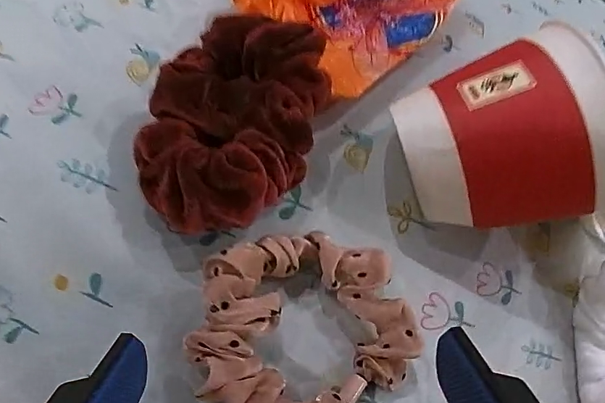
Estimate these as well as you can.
> Where would you grab the red-and-white paper cup, its right or left side, to pull it in toward the middle of the image?
Left
> Suppose the photo is turned upside down. Does the pink dotted scrunchie at (248, 391) end up nearer the top than the dark red scrunchie at (236, 103)?
Yes
> If this photo were rotated 180 degrees, would the red-and-white paper cup end up to the right or left of the pink dotted scrunchie at (248, 391)?
Left
> In a top-to-bottom list of what's in the photo, would the pink dotted scrunchie at (248, 391) be placed after the red-and-white paper cup?
Yes
